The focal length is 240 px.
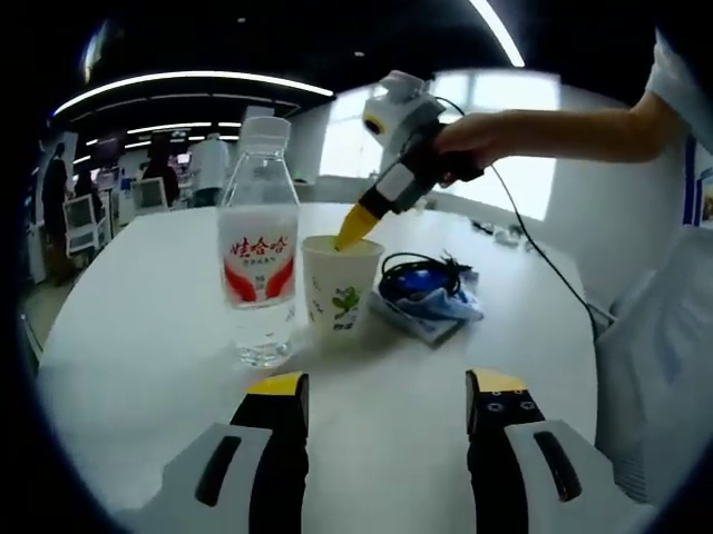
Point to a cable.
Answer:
(421, 266)

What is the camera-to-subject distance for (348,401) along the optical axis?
0.491ft

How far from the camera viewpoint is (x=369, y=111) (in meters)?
0.198

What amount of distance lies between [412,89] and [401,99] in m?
0.016

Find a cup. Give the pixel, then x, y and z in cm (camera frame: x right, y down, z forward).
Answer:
(341,284), at (-2.9, 0.7, 17.8)

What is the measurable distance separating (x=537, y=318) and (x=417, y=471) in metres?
0.315

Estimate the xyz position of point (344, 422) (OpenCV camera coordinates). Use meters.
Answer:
(-0.023, 0.097, 0.132)

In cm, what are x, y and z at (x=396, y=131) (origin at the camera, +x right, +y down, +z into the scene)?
(1.6, -14.0, 20.2)

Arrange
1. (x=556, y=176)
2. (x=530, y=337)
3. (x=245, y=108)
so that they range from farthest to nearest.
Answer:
(x=245, y=108) > (x=556, y=176) > (x=530, y=337)

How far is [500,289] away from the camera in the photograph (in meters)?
0.409

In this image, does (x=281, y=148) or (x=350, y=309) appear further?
(x=350, y=309)

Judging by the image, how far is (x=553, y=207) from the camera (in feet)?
6.106

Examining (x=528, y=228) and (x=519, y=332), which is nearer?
(x=519, y=332)

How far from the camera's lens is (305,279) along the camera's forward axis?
19.1 centimetres

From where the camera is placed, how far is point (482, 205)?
7.872ft

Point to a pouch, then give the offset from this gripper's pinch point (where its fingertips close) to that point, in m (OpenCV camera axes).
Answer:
(429,308), offset (0.056, -0.013, 0.127)

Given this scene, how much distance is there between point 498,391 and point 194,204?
309.2 centimetres

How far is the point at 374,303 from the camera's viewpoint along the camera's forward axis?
264 mm

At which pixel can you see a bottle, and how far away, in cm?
(259,247), 12.2 cm

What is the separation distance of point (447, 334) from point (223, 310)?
24.8 cm

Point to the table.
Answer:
(135,300)

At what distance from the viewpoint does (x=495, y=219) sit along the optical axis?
2.337 meters
